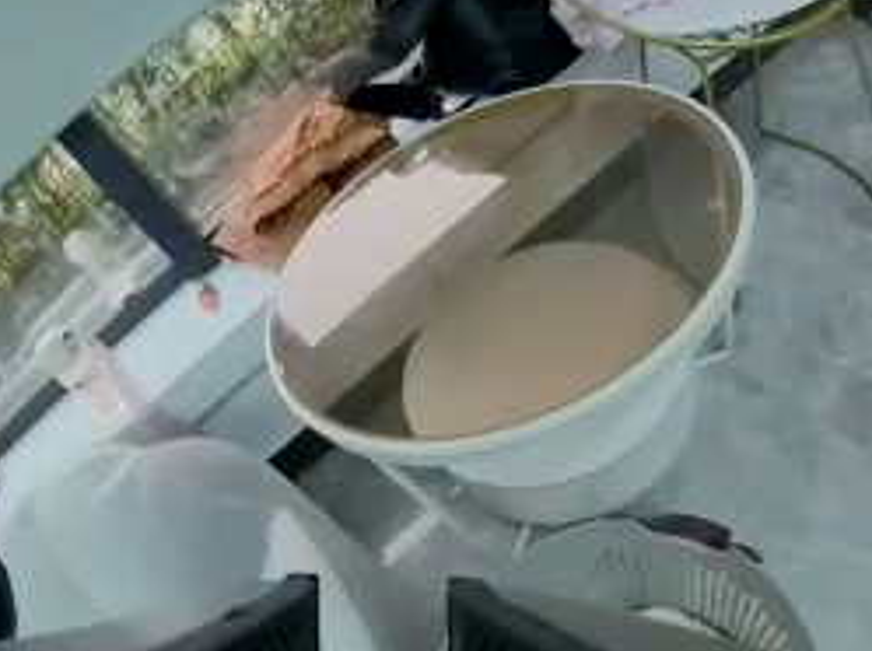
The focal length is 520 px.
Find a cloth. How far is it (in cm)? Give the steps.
Pixel: (327, 148)
Edge pixels: (230, 253), (360, 115)
Apparent size = √((360 - 230)² + (253 - 115)²) = 190 px
Physical size ≈ 35.2 cm
Distance from the camera = focal length × physical size / apparent size = 520 × 35.2 / 190 = 96.3 cm
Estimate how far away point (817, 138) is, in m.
0.95
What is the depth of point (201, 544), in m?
0.63
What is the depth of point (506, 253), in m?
0.94
